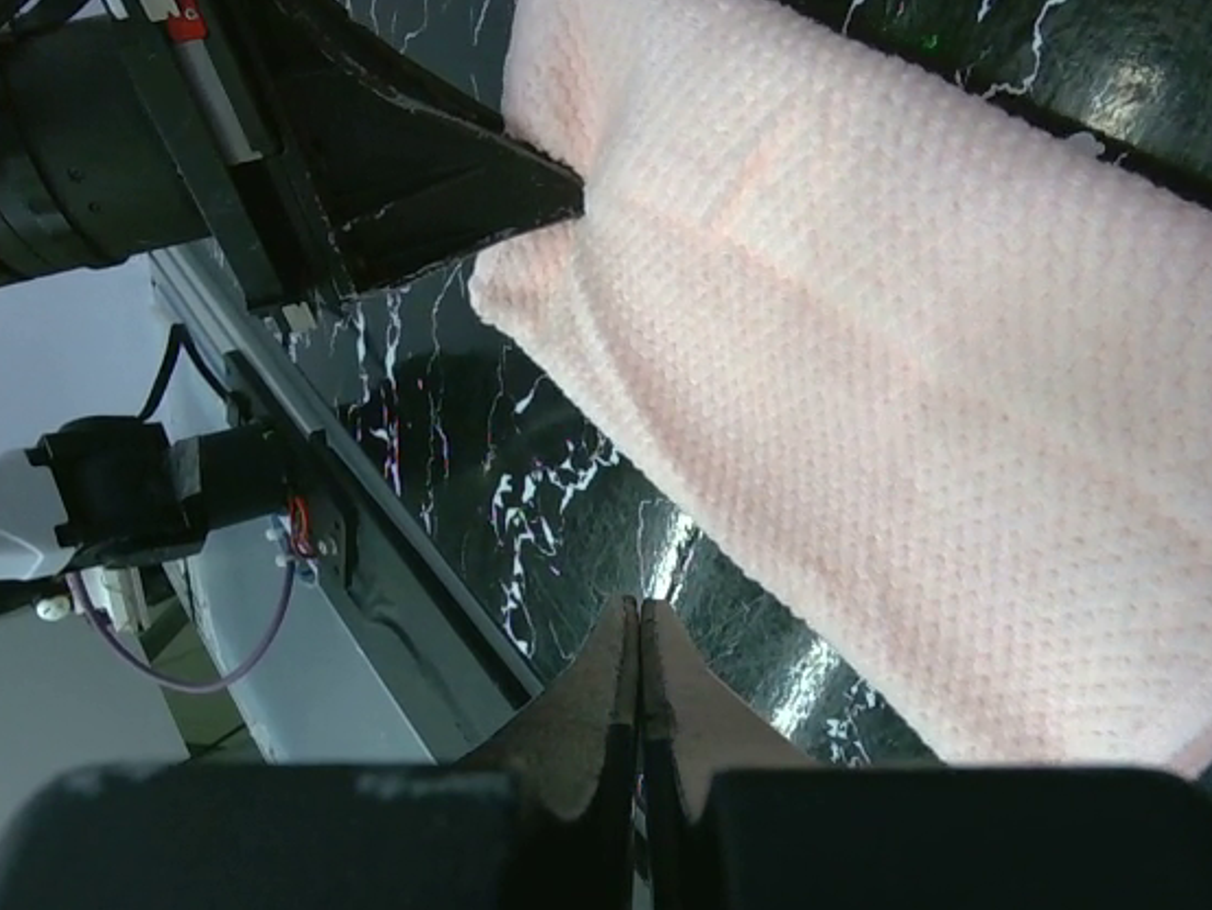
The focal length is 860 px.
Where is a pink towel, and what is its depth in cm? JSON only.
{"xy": [987, 397], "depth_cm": 18.3}
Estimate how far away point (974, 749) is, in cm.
19.9
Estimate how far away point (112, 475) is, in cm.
48.7
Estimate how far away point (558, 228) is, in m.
0.271
